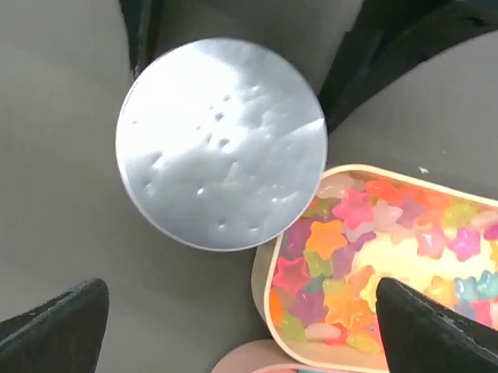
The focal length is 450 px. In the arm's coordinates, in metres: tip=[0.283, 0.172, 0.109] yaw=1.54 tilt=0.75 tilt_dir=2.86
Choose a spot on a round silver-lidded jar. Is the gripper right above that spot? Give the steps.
Round silver-lidded jar: pixel (221, 136)
Where the gripper would land: (201, 243)
Error right in the image ≈ -0.002 m
Error up in the image ≈ 0.054 m
Image right, in the arm's axes = (cos(yaw), sin(yaw)) = (cos(1.54), sin(1.54)) = (0.031, 1.000)
Image up, in the arm's axes = (-sin(yaw), cos(yaw)) = (-1.000, 0.031)
Move = error right * image right + error up * image up = -0.002 * (0.031, 1.000) + 0.054 * (-1.000, 0.031) = (-0.054, 0.000) m
New position = tip + move = (0.283, 0.172) + (-0.054, 0.000) = (0.229, 0.172) m
Distance to move = sqrt((-0.054)^2 + 0.000^2) = 0.054 m
Lined up (within 0.02 m)? 0.054 >= 0.02, so no
